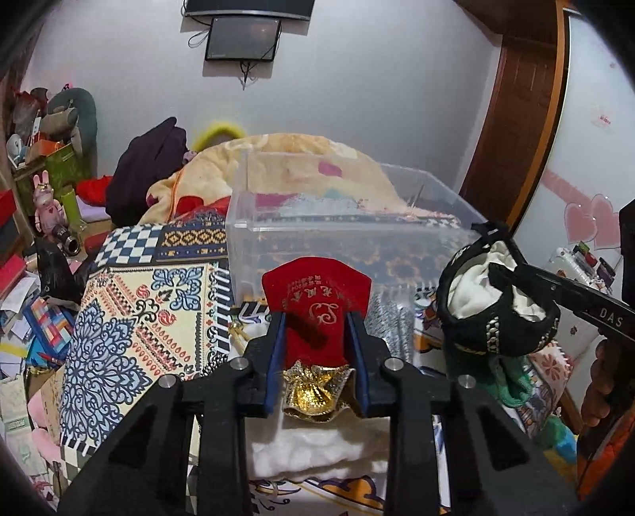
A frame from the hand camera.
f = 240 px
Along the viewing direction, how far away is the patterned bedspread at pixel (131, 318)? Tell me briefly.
It's 151 mm away.
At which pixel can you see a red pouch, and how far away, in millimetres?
(318, 310), 118 mm
